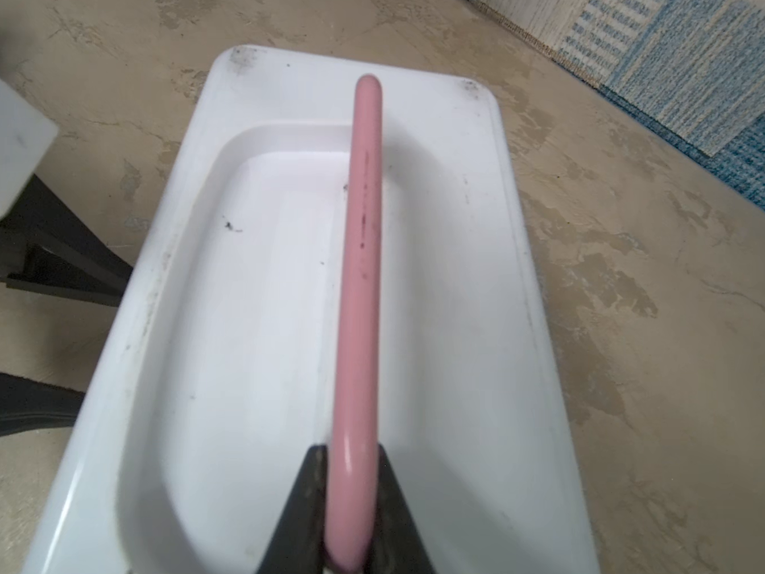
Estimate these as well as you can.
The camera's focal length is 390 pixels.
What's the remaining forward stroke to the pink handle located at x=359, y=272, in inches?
about 0.5 inches
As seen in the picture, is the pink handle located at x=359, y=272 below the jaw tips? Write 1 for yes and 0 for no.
0
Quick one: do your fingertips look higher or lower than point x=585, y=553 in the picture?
higher
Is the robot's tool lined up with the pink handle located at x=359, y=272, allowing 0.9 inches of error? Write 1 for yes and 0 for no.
0
